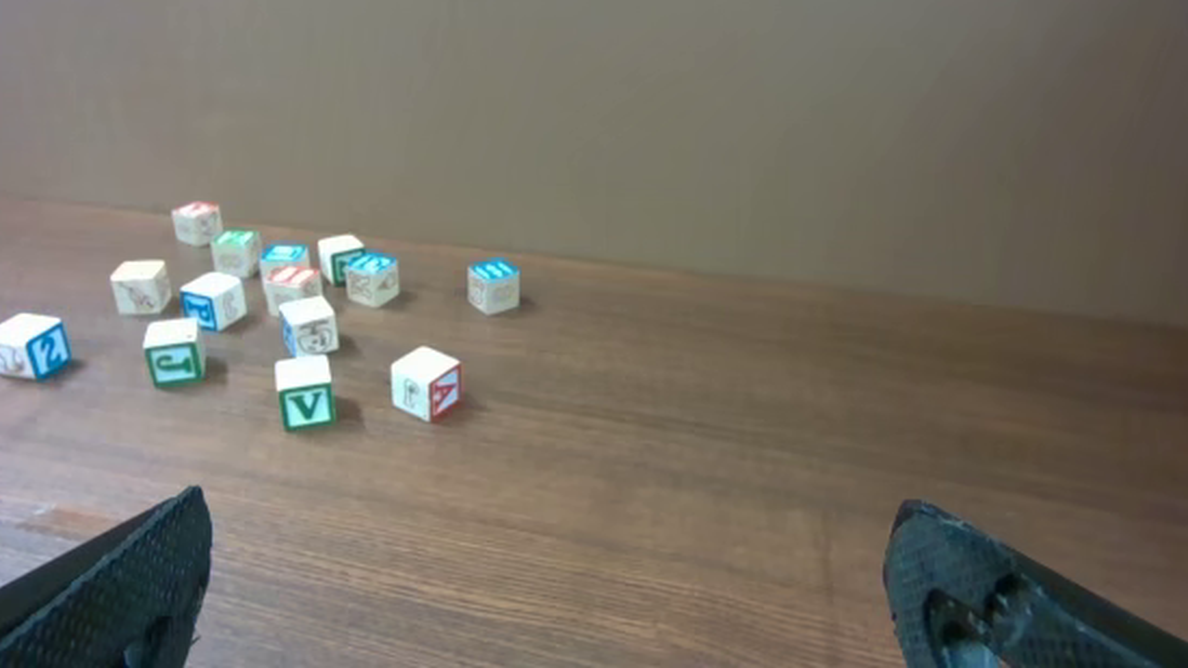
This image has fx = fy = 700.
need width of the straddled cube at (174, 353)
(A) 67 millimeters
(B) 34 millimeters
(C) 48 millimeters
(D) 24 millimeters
B
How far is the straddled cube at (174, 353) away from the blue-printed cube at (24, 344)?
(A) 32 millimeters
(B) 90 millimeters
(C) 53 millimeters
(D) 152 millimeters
B
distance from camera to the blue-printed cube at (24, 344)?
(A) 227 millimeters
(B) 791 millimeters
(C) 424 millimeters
C
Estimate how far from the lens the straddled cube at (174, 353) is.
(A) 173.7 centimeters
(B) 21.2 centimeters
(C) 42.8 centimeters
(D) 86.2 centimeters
C
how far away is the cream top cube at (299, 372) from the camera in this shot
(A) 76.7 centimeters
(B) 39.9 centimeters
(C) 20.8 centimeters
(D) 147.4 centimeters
B
